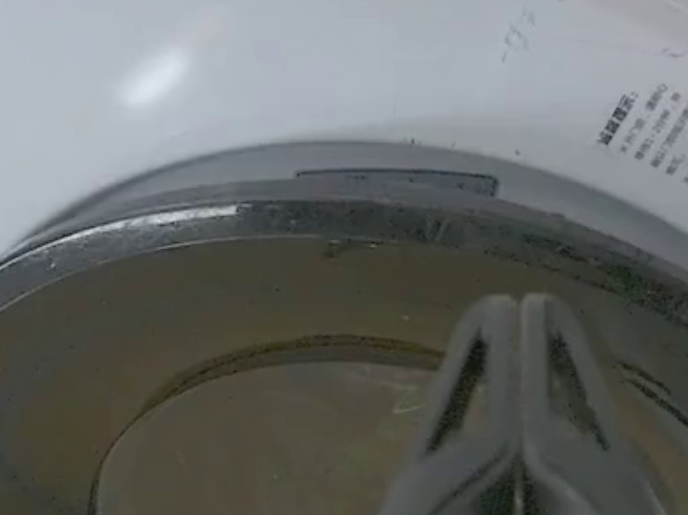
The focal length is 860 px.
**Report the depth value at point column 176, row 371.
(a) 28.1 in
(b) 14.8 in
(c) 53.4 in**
b

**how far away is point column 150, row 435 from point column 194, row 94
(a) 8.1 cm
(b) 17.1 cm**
b

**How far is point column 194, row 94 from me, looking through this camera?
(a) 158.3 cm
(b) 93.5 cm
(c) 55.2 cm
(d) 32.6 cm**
d

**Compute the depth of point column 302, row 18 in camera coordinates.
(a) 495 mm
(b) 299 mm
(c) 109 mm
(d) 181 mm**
b

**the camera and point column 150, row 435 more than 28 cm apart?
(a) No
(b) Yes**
b

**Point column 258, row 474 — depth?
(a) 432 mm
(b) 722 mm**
a

